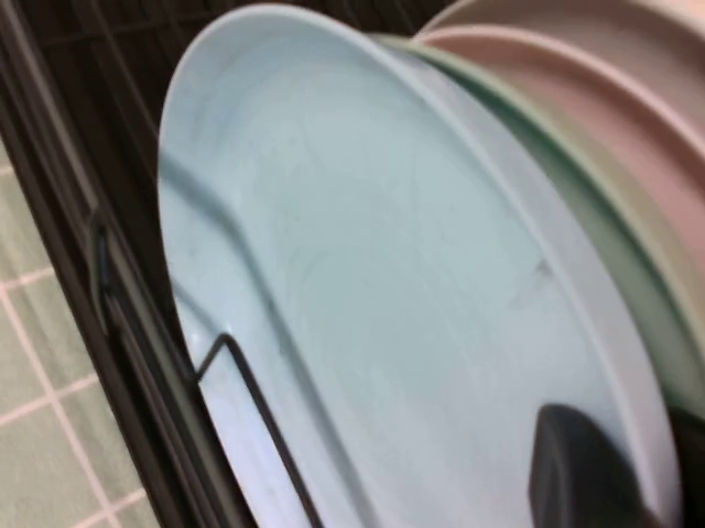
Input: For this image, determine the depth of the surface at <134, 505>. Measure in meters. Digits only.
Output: 0.272
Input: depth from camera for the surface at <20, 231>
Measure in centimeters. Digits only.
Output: 29.5
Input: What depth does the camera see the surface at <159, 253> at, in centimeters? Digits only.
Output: 29.3
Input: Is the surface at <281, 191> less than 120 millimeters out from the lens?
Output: No
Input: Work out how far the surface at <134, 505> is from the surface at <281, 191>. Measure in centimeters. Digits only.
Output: 15.2
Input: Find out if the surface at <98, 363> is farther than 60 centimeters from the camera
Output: No
